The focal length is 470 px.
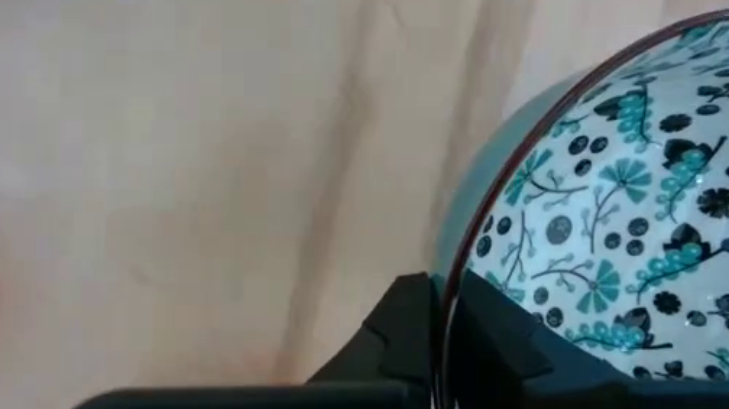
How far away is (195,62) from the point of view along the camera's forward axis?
0.176m

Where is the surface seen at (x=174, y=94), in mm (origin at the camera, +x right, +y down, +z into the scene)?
(-70, -41, 175)

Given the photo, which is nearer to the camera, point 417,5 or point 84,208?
point 84,208

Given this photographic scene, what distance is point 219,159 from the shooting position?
7.14 inches

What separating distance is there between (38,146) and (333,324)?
0.127 metres

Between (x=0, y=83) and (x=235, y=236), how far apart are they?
9.2cm

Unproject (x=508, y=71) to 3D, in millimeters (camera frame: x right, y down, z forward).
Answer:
(66, -61, 211)

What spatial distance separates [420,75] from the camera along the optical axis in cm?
20.0

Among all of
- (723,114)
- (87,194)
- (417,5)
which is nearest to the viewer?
(723,114)

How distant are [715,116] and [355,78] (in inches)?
4.92

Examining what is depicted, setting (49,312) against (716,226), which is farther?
(49,312)

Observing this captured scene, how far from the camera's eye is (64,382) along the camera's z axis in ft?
0.572

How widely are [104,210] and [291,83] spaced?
8.3 cm

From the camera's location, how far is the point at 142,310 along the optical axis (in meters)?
0.179

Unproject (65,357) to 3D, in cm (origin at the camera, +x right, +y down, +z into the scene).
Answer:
(-10.8, 5.5, 17.4)

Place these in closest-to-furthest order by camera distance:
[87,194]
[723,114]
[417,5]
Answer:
[723,114] < [87,194] < [417,5]

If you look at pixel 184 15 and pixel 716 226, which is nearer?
pixel 716 226

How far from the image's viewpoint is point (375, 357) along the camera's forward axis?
6.5 cm

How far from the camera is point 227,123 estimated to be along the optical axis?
0.594 feet

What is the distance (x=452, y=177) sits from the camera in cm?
20.8

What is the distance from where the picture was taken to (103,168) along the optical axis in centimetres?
17.1

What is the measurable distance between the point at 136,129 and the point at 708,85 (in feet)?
0.592
